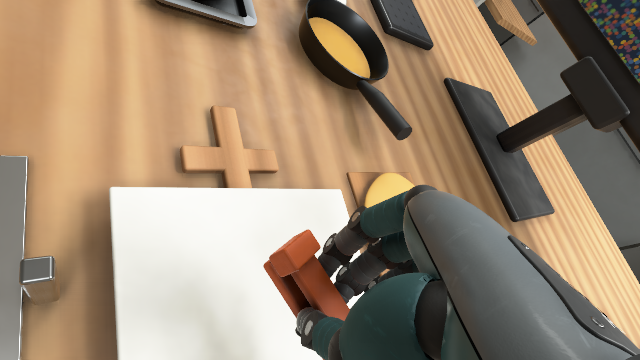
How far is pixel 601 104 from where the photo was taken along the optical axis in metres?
0.515

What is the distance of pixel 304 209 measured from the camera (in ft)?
1.016

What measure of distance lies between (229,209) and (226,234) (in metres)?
0.021

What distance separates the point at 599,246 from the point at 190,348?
0.972 m

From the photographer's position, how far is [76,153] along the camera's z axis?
0.229m

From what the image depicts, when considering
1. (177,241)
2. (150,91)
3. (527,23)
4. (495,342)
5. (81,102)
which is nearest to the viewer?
(495,342)

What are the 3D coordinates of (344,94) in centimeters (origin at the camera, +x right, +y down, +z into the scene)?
(3.5, -12.1, 45.0)

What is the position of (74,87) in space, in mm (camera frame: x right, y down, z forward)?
(-191, -72, 248)

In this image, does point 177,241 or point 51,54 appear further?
point 51,54

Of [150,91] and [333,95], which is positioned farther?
[333,95]

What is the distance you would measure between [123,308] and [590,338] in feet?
0.702

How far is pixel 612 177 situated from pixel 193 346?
9.163 ft

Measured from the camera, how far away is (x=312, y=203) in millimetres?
320

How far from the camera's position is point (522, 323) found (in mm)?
70

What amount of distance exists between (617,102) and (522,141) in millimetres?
149

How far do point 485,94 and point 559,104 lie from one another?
0.627 feet

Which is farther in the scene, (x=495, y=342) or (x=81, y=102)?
(x=81, y=102)

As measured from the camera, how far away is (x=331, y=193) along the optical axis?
344 millimetres

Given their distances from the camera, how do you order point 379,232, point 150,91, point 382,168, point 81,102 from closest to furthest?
point 379,232 < point 81,102 < point 150,91 < point 382,168

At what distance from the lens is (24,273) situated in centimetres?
13.9

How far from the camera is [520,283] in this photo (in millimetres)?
78

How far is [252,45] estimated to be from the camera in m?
0.385

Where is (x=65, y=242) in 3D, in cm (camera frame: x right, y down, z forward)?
(-16.3, 4.0, 20.4)
